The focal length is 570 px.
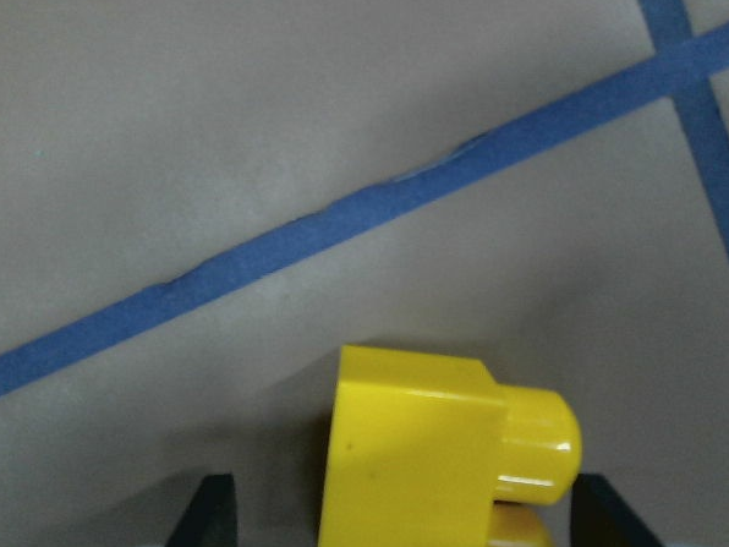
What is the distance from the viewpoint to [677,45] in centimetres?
14.1

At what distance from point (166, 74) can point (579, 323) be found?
4.88 inches

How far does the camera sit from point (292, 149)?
5.70 inches

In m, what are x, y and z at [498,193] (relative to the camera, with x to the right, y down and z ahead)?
(0.034, -0.020, 0.146)

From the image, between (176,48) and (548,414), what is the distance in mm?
126

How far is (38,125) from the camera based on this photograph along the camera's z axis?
5.67 inches

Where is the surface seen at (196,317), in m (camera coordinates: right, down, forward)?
(-0.045, 0.012, 0.151)

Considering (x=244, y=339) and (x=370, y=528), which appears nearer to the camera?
(x=370, y=528)

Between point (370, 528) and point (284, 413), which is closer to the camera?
point (370, 528)

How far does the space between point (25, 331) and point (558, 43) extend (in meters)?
0.16

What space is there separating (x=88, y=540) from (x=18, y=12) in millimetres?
142

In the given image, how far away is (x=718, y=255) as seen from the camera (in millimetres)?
148

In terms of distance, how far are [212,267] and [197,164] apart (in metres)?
0.03

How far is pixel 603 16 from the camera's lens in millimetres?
140

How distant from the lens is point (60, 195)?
146 millimetres

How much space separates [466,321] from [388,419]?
0.132ft

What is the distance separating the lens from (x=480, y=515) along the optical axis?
0.13 meters

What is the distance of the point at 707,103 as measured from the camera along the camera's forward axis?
143 millimetres

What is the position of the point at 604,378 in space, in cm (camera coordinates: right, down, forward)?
(6.5, 2.8, 15.3)

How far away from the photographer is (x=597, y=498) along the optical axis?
0.428 ft
